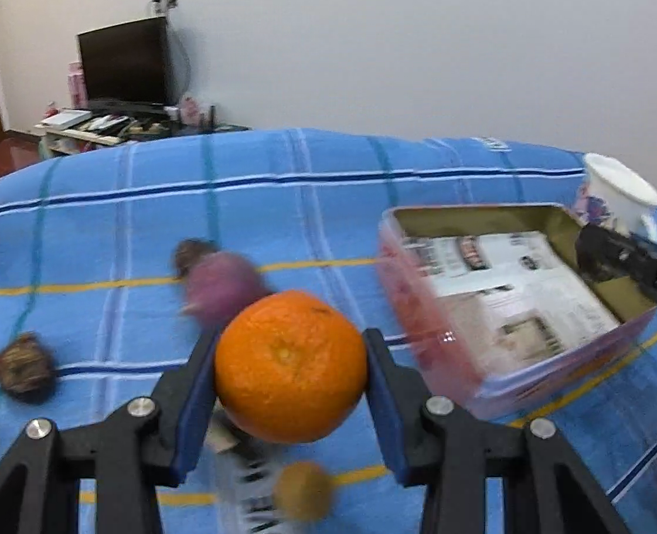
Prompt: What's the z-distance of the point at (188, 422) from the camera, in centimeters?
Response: Roughly 7.4 centimeters.

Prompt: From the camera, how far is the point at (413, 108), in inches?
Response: Roughly 46.2 inches.

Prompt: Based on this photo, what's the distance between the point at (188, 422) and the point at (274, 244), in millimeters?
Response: Roughly 211 millimeters.

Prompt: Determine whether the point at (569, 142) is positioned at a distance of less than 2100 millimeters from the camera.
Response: Yes.

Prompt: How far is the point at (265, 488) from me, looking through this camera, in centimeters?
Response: Roughly 14.2 centimeters.

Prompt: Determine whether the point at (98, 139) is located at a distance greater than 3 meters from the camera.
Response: No.

